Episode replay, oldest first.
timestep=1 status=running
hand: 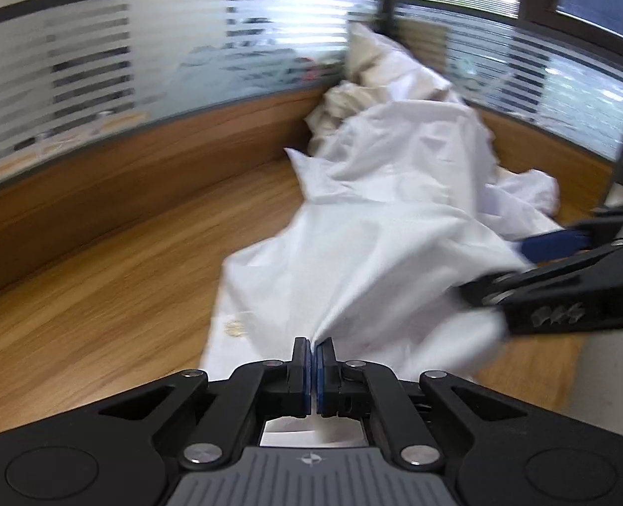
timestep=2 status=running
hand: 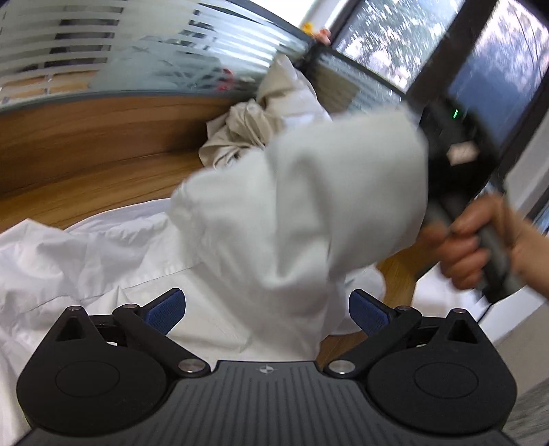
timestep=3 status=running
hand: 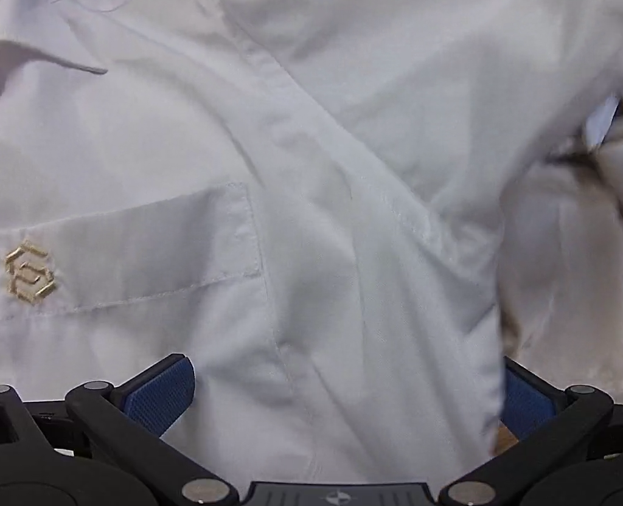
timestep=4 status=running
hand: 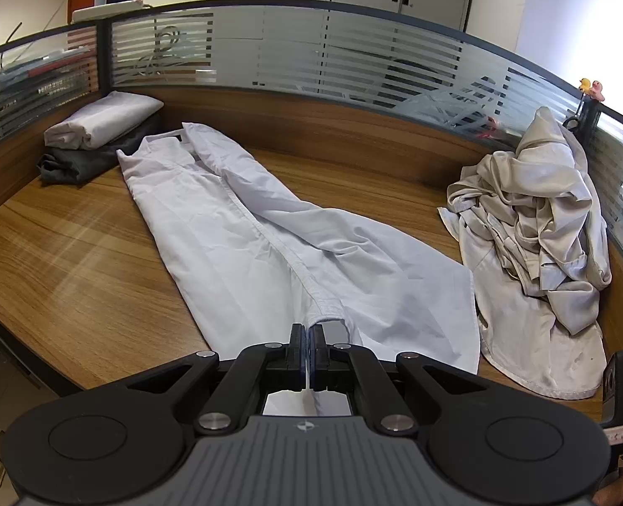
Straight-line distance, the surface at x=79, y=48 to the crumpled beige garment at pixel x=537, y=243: 43in.
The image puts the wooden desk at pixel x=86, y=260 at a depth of 14in.
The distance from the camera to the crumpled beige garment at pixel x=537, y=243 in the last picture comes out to 17in.
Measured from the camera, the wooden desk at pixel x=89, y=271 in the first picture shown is 18in away.
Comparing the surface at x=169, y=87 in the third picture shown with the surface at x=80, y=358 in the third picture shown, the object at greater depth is the surface at x=169, y=87 in the third picture shown.
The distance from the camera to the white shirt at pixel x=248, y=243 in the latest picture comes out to 16in.
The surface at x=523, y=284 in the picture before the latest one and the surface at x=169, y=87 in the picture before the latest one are 8in apart.
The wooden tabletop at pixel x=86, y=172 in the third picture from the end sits 14in from the camera.
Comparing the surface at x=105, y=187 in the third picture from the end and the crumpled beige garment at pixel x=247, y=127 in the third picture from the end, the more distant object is the crumpled beige garment at pixel x=247, y=127 in the third picture from the end.
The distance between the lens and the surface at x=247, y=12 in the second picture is 14in.
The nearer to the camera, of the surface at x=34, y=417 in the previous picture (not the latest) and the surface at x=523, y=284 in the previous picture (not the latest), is the surface at x=34, y=417 in the previous picture (not the latest).
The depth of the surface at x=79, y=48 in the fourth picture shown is 20in.
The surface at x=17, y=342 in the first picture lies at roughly 13in from the camera.
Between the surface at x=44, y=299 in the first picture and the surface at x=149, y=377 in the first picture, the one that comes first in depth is the surface at x=149, y=377 in the first picture.
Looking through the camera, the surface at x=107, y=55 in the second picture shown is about 10in away.
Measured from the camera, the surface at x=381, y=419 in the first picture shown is 3in away.
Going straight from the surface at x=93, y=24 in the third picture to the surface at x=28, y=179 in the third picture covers 4in.
